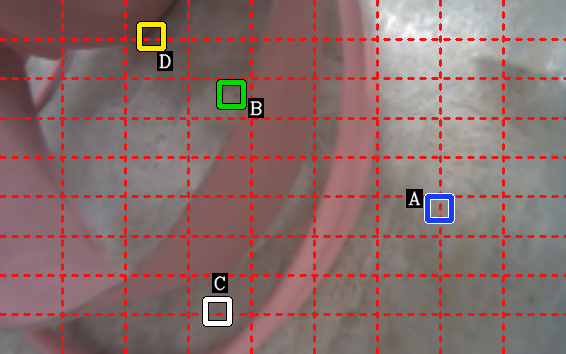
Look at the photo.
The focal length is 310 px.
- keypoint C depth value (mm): 120
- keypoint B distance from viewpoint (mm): 146
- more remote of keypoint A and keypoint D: keypoint D
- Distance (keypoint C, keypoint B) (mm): 84
